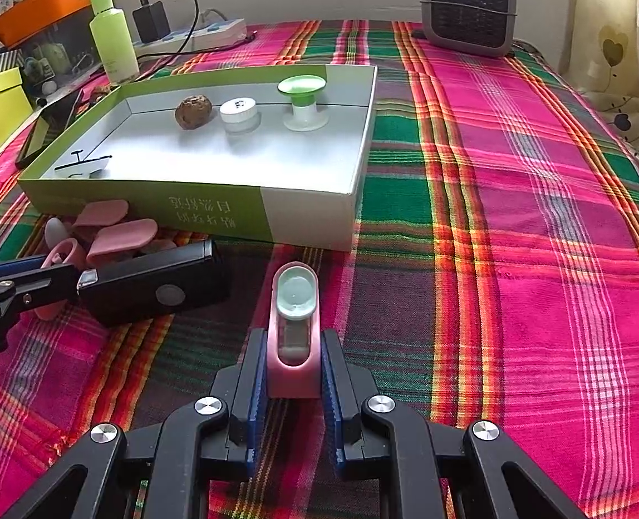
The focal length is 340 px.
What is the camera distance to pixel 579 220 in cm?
16.2

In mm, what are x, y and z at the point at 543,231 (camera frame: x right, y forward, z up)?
(123, 158, 14)

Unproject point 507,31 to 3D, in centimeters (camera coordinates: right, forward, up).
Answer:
(23.3, 29.6, 26.7)

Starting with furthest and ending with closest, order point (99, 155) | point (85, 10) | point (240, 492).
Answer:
point (85, 10)
point (99, 155)
point (240, 492)

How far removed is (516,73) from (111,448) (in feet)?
1.48

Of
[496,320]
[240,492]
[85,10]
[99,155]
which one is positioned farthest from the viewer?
[85,10]

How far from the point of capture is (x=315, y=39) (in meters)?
0.39

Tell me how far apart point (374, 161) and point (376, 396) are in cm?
15.2

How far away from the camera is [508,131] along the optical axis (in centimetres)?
22.1

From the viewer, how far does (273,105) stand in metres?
0.25

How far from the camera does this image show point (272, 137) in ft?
0.73

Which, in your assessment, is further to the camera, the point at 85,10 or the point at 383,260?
the point at 85,10

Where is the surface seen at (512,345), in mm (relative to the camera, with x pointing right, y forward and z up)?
(81, 123, -35)

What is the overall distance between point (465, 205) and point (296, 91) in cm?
12.8

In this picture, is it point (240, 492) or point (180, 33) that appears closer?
point (240, 492)

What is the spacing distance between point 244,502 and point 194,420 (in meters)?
0.05

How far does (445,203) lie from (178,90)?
9.43 inches

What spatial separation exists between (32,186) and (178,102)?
5.92 inches

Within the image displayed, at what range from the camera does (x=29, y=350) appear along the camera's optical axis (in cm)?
13.1

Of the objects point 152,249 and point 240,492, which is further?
point 152,249

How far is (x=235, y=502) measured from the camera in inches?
3.72

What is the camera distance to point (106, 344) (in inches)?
5.30

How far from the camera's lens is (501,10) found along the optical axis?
27.7cm
